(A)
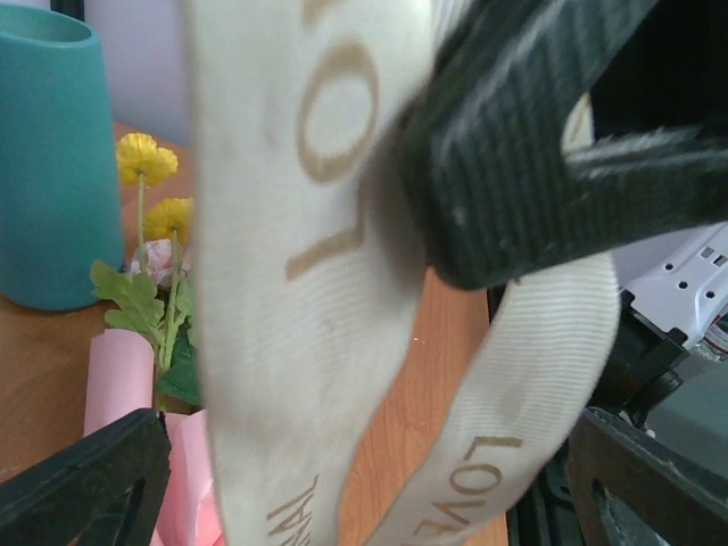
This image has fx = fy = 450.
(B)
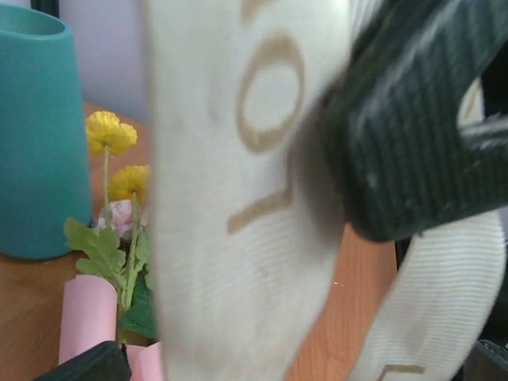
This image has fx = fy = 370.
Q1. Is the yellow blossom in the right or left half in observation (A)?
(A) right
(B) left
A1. B

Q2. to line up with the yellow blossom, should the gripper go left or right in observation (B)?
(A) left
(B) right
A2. A

